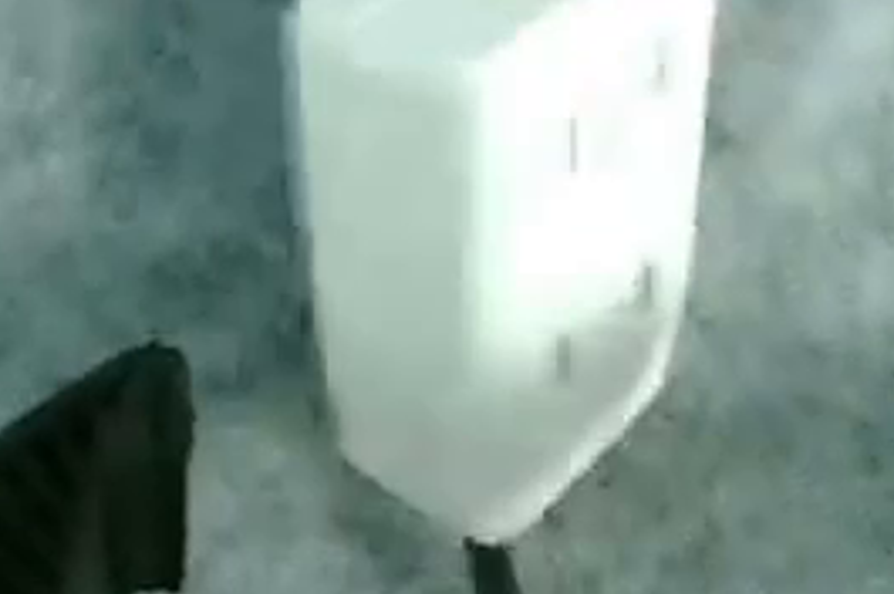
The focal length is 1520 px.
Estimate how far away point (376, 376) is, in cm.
11.9
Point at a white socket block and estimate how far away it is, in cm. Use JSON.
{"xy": [497, 69], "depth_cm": 9.6}
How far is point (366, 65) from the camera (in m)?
0.10
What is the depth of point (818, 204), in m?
0.16
